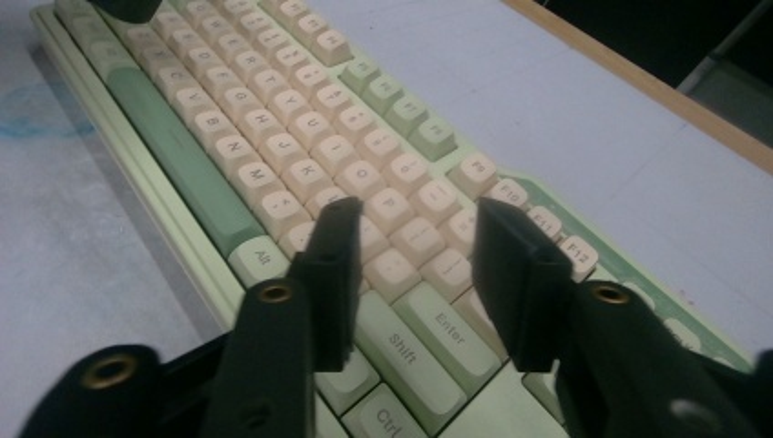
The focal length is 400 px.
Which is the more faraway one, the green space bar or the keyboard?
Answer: The keyboard.
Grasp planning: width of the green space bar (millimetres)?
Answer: 16 millimetres.
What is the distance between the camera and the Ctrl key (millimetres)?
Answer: 120 millimetres.
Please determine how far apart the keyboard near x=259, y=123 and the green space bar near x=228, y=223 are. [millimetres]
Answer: 57 millimetres.
